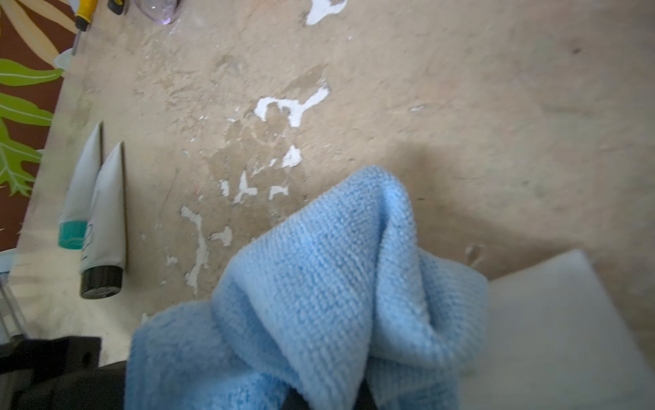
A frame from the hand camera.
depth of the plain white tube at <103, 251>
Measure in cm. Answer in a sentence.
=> Along the camera's viewing axis, the plain white tube at <103, 251> is 21.1 centimetres out.
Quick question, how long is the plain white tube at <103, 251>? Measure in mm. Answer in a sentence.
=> Based on the photo, the length of the plain white tube at <103, 251> is estimated at 160 millimetres.
